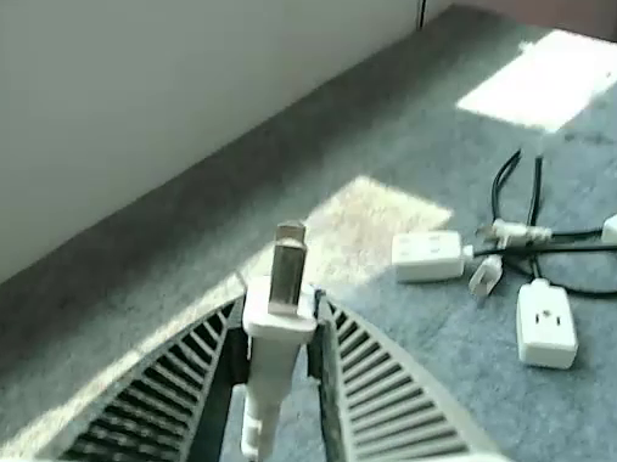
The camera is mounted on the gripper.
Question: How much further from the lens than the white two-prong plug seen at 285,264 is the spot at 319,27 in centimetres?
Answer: 45.3 centimeters

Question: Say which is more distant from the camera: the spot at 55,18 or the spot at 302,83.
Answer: The spot at 302,83

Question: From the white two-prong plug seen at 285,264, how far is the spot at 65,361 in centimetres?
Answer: 32.2 centimeters

